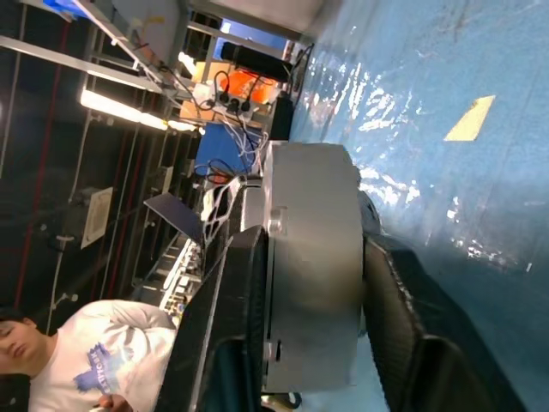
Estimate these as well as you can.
Check if the spot at pixel column 492, row 93 is closer to camera than the spot at pixel column 330, row 265.
(a) No
(b) Yes
a
How far is the spot at pixel column 93, row 346 from where the picture was taken?
(a) 2214 mm
(b) 4205 mm
(c) 1166 mm
c
Camera-to-spot at pixel column 509, row 30 range?
(a) 168 mm
(b) 77 mm
(c) 369 mm
(d) 35 mm
a
Estimate how far from the lens the spot at pixel column 274, row 323 is.
(a) 125 mm
(b) 62 mm
(c) 88 mm
c
